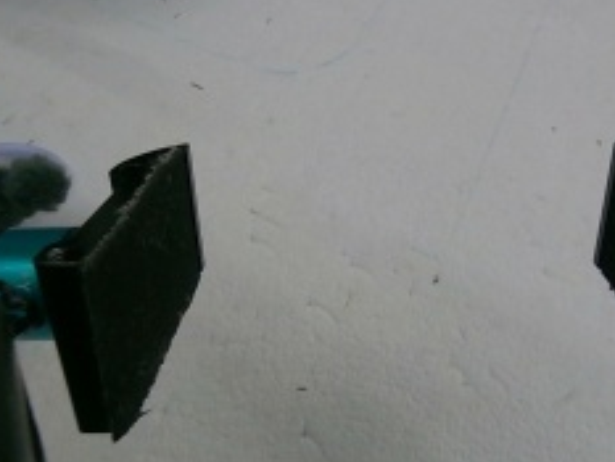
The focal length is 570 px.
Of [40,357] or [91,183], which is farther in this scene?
[91,183]

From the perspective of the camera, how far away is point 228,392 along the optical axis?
162 millimetres

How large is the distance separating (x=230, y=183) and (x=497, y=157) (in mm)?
102

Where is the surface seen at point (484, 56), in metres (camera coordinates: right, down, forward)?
(0.080, -0.079, 0.252)

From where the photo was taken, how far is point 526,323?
0.178m

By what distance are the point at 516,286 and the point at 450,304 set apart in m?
0.025

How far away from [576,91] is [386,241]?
0.124 metres

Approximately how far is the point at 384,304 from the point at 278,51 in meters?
0.125

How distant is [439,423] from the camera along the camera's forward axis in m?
0.160

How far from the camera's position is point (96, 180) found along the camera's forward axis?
199 mm

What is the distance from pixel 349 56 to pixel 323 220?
0.088m

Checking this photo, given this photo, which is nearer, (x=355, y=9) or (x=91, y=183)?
(x=91, y=183)

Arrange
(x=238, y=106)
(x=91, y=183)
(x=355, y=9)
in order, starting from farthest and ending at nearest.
(x=355, y=9) > (x=238, y=106) > (x=91, y=183)

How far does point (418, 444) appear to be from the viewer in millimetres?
156

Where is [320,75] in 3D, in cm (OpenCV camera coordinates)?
(0.6, -6.5, 23.8)

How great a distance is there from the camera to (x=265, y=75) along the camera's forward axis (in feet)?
0.773

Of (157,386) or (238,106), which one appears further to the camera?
(238,106)

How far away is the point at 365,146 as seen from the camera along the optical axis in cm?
21.6

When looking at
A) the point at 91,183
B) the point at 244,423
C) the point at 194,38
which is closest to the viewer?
the point at 244,423

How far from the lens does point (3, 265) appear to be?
0.085 m

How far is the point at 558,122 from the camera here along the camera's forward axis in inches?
9.07

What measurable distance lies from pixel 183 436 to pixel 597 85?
221mm

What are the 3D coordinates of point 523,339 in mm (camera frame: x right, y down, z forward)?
(68, 34, 175)
